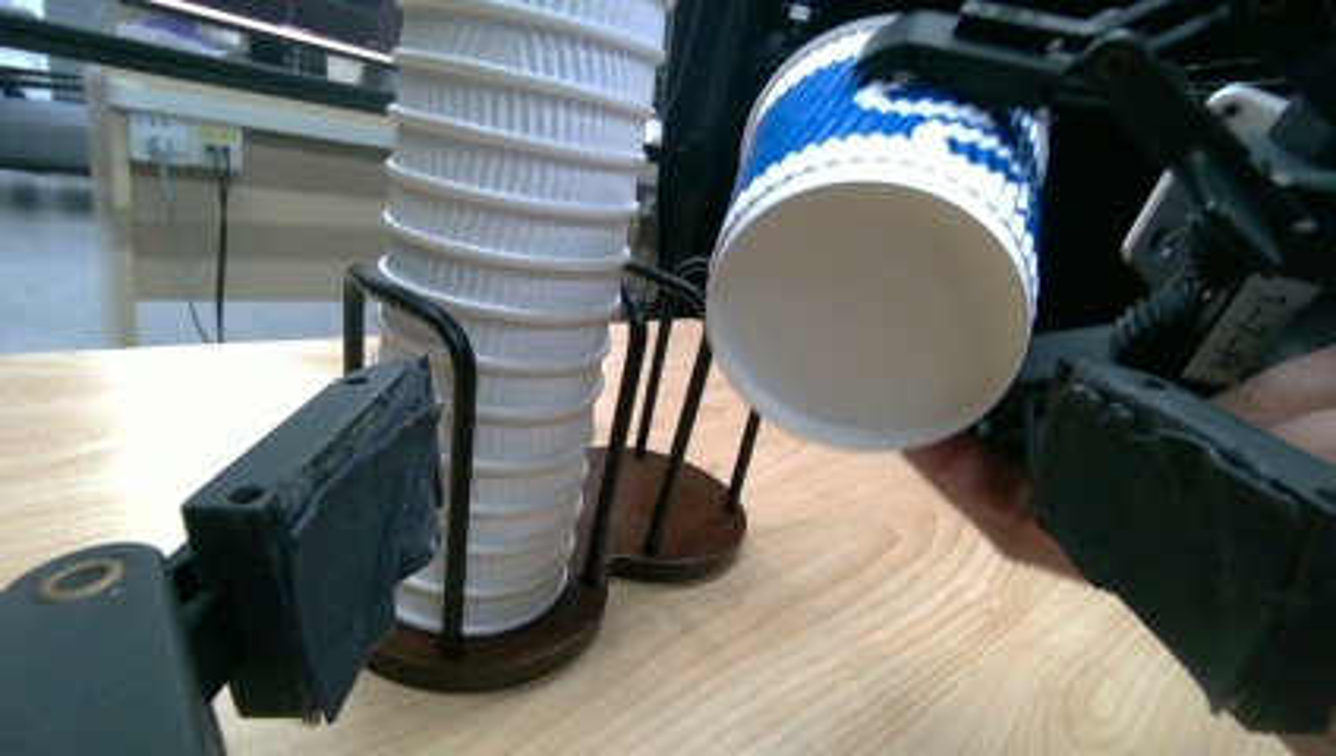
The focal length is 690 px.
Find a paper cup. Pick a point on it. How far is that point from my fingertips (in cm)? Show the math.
Where the fingertips would meet: at (726, 424), depth ~ 11.4 cm
Paper cup: at (874, 278), depth ~ 11.6 cm
Forward = object depth - fingertip depth = 11.6 - 11.4 = 0.2 cm
Right of the fingertips ~ 2.5 cm
Down from the fingertips ~ -2.4 cm
Distance = sqrt(forward**2 + right**2 + down**2) = sqrt(0.2**2 + 2.5**2 + (-2.4)**2) = 3.5 cm
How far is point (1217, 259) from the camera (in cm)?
14.1
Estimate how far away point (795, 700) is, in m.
0.254
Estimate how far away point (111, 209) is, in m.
1.241
